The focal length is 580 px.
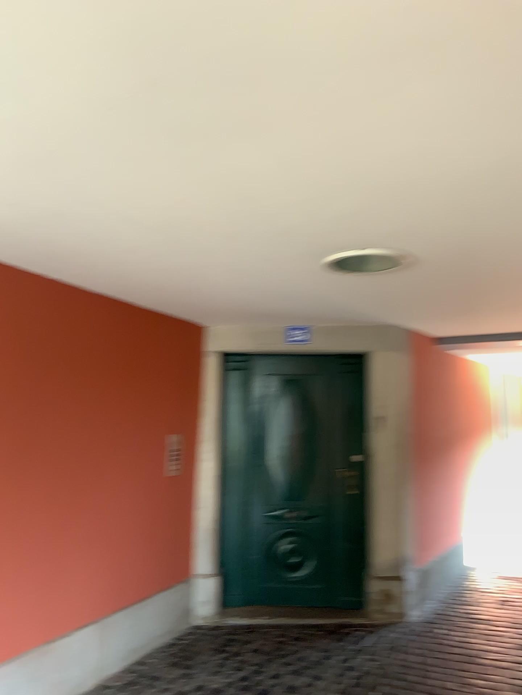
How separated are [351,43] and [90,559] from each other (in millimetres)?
2847

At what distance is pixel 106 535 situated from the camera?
3.23 meters

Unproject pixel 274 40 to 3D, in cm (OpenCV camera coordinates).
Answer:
(2, -58, 110)

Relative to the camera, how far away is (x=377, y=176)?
1.70 m

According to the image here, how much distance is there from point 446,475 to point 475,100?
4021 millimetres

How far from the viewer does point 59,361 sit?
2963mm

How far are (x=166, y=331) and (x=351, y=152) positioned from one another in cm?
246

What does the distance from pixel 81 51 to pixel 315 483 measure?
12.0 ft

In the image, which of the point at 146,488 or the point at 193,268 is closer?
the point at 193,268

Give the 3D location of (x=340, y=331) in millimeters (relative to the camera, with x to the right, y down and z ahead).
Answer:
(561, -103, 4203)

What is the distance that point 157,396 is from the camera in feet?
12.3

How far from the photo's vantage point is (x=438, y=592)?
4.41 metres

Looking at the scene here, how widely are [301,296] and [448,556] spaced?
2.79 meters

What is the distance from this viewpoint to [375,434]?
416 centimetres

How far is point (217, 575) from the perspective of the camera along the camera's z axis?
13.5 feet

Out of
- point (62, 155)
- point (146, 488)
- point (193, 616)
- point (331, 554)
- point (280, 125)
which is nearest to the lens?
point (280, 125)

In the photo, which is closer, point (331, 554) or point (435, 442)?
point (331, 554)

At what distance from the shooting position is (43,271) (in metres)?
2.79

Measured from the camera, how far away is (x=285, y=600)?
13.9ft

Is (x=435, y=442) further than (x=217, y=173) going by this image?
Yes

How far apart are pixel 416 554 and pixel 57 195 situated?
11.9 ft

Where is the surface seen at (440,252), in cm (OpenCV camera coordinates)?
(75, -39, 244)

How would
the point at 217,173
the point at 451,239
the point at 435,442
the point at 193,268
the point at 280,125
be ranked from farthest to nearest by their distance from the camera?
1. the point at 435,442
2. the point at 193,268
3. the point at 451,239
4. the point at 217,173
5. the point at 280,125
